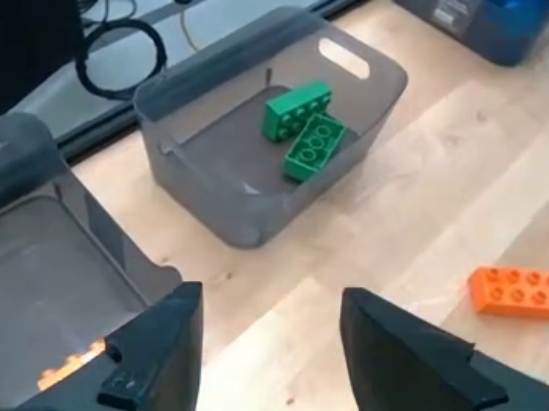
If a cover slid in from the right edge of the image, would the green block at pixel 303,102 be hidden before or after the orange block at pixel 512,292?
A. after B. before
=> A.
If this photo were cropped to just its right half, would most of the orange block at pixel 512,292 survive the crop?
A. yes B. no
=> A.
